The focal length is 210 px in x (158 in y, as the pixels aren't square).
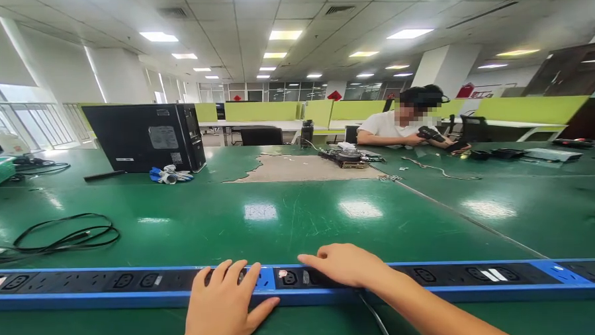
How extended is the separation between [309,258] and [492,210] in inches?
27.05

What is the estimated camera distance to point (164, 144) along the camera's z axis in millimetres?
823

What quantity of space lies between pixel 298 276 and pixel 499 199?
85.6 cm

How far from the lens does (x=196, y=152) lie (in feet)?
2.905

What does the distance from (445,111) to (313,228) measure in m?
5.447

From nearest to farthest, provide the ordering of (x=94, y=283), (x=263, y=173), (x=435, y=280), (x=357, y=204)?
(x=94, y=283)
(x=435, y=280)
(x=357, y=204)
(x=263, y=173)

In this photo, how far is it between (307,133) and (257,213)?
1080mm

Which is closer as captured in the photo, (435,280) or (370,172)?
(435,280)

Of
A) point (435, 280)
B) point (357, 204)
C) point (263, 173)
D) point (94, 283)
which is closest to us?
point (94, 283)

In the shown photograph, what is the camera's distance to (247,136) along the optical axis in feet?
6.698

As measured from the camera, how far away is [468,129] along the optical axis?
2547 millimetres

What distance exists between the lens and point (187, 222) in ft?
1.556

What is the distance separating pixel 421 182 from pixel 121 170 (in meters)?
1.319

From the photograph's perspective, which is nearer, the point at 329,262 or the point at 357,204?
the point at 329,262

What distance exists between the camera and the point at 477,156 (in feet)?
4.700

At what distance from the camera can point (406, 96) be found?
169.9cm

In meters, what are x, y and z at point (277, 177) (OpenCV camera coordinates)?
(-0.090, 0.056, 0.886)

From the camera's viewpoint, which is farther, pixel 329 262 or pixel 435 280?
pixel 435 280

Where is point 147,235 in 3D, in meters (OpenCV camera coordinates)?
(-0.352, 0.211, 0.406)

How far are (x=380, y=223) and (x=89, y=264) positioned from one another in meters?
0.674

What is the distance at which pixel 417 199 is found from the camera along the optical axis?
745mm

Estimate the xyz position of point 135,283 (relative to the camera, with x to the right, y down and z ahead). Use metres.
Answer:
(-0.240, 0.228, 0.238)

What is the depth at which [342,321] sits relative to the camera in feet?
0.878
